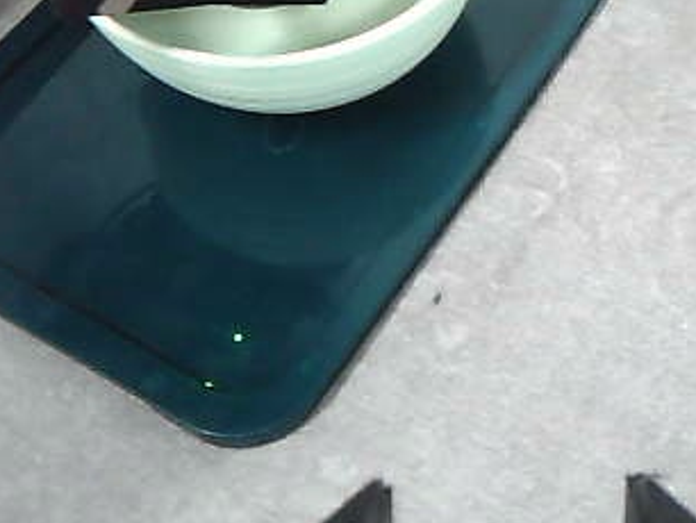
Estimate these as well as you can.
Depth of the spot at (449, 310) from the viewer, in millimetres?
311 mm
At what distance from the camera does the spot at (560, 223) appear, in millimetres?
320 mm
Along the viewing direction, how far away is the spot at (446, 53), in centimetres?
35.3 cm
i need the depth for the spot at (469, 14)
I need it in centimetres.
36.0 cm
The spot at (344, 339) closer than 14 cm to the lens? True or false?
False
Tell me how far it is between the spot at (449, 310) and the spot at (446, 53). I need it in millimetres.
96 mm
